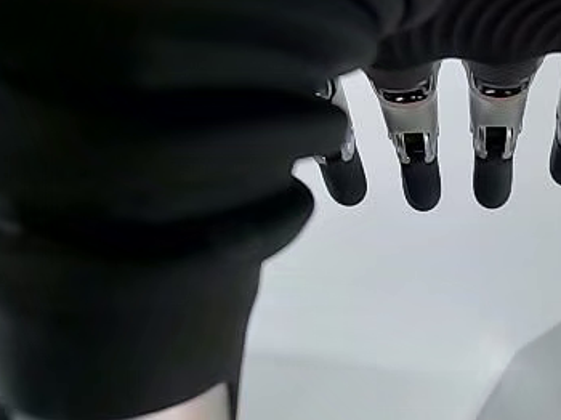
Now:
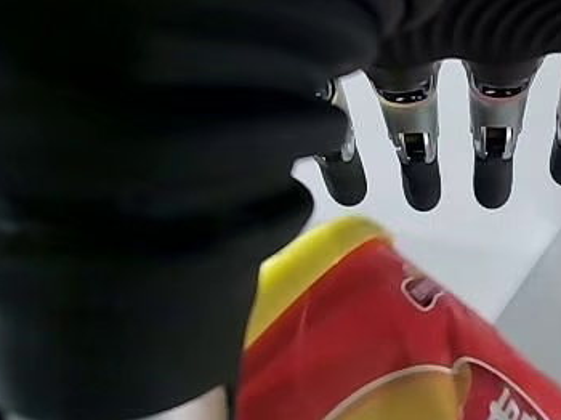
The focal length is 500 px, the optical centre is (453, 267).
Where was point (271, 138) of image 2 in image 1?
on the gripper
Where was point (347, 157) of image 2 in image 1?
on the gripper
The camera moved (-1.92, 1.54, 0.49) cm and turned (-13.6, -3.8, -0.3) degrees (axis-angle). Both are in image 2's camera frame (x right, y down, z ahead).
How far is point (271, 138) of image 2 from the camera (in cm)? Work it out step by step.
In image 1: it moves with the camera, so can't triangulate
Estimated depth ≈ 5.6 cm
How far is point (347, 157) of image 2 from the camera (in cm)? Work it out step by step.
In image 1: it moves with the camera, so can't triangulate
Estimated depth ≈ 14.4 cm
